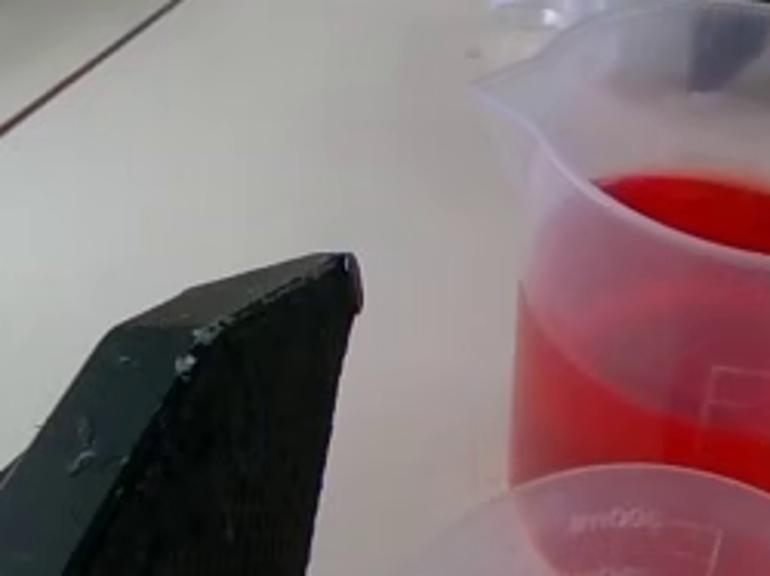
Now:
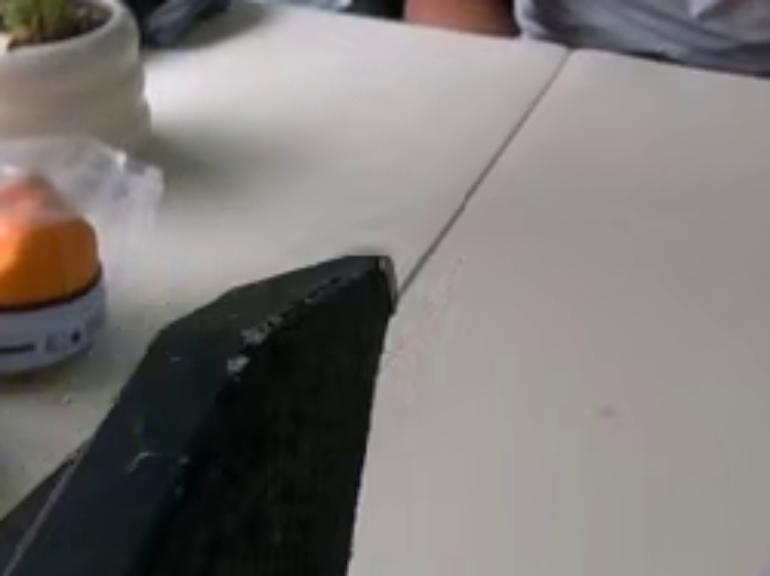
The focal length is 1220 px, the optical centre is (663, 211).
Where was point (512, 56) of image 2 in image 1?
out of view
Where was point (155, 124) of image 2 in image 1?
out of view
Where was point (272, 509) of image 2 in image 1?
on the gripper
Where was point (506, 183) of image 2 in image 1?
out of view
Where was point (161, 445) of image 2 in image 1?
on the gripper
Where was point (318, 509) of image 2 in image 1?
on the gripper
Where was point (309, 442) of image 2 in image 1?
on the gripper
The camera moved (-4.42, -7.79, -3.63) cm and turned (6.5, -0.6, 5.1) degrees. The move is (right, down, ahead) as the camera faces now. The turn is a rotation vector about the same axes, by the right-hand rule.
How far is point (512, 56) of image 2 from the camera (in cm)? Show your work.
Match in image 1: out of view, so can't triangulate
Estimated depth ≈ 80.3 cm
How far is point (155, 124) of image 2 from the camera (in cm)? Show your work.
Match in image 1: out of view, so can't triangulate
Estimated depth ≈ 64.0 cm
